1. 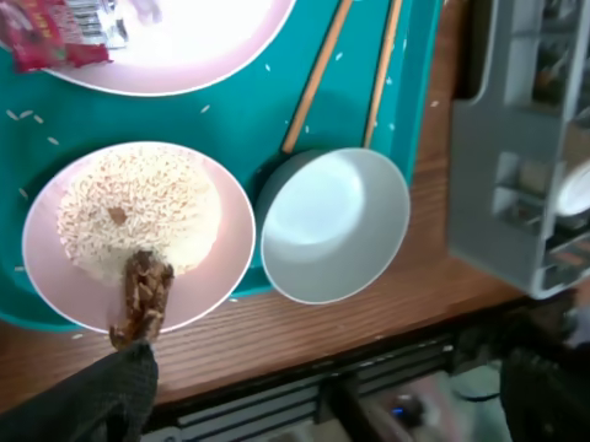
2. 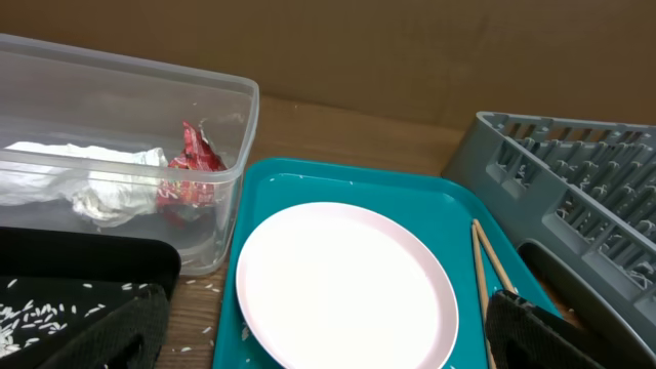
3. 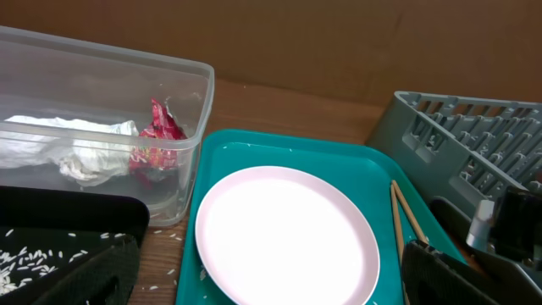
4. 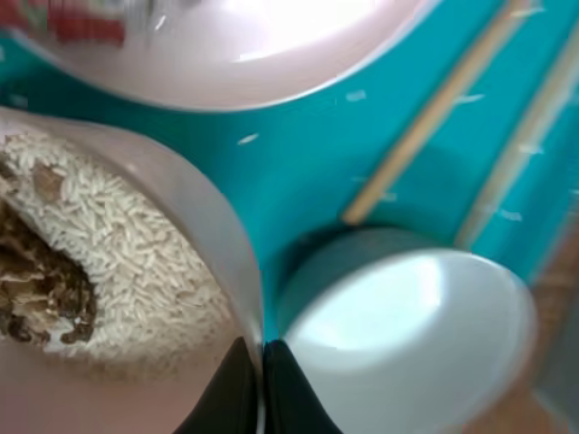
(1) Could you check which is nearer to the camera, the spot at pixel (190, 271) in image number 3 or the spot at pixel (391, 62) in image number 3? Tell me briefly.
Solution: Going with the spot at pixel (190, 271) in image number 3.
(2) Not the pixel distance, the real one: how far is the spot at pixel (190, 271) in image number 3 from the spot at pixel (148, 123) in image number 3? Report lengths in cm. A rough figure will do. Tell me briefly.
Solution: Best guess: 24 cm.
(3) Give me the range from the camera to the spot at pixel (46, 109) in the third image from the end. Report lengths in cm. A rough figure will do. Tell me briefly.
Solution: It's roughly 36 cm from the lens.
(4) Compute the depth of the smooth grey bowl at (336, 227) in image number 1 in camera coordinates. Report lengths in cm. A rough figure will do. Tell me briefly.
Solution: 34 cm, roughly.
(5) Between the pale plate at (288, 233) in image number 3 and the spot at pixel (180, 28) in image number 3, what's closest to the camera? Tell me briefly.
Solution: The pale plate at (288, 233) in image number 3 is nearer the lens.
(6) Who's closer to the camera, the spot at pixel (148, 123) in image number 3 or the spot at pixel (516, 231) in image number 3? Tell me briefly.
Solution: the spot at pixel (516, 231) in image number 3
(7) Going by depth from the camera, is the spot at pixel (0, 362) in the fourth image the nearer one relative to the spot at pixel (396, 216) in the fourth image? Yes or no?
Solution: yes
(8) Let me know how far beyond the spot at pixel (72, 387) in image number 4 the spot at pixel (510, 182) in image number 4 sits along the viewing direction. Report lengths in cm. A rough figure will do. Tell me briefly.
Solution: That's about 7 cm.
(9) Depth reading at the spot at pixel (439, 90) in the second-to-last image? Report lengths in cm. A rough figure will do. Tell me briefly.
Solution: It's about 65 cm away.
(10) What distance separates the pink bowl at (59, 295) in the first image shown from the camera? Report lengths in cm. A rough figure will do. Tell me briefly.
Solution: Somewhere near 23 cm.
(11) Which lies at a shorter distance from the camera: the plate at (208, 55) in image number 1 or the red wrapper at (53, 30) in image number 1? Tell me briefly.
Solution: Looks like the red wrapper.
